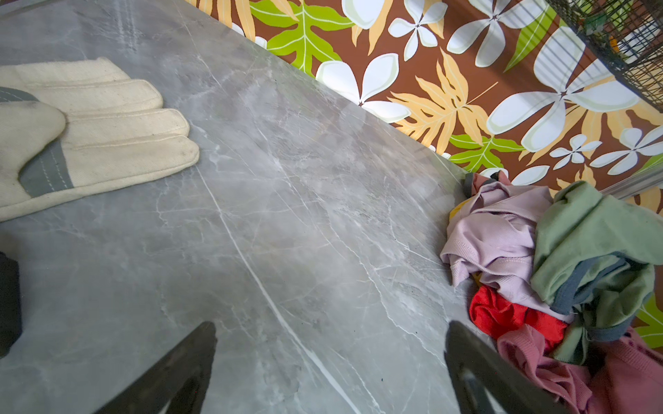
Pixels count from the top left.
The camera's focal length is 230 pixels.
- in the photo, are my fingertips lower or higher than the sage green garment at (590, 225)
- lower
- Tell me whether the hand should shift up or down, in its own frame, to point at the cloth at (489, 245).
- down
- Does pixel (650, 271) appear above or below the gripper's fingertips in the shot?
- above
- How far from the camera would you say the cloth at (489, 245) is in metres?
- ~0.318 metres
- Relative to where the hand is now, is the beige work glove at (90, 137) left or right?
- left
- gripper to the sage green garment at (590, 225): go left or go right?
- right
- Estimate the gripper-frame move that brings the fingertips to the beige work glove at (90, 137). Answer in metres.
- left by 0.202 metres, then up by 0.047 metres, then forward by 0.142 metres
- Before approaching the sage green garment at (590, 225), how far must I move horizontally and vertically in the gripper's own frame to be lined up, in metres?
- right by 0.336 metres, then down by 0.067 metres
